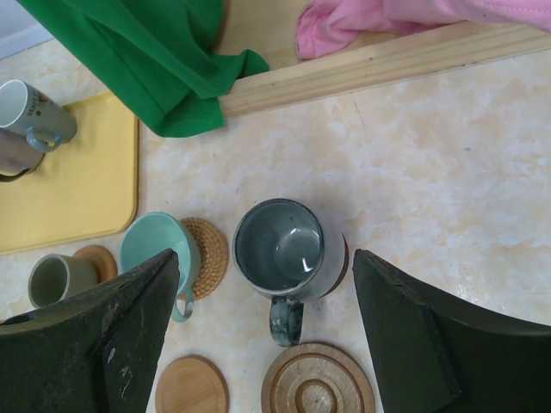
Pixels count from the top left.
Does the grey-blue cup at pixel (x=289, y=249) sit on the left-hand side of the gripper in this picture? Reply YES or NO. NO
Is the wooden coaster at pixel (x=312, y=378) within a radius of 0.14m around the gripper fingertips? Reply YES or NO. NO
In image terms, is the yellow tray at pixel (x=79, y=195) left of the end effector? Reply YES or NO. YES
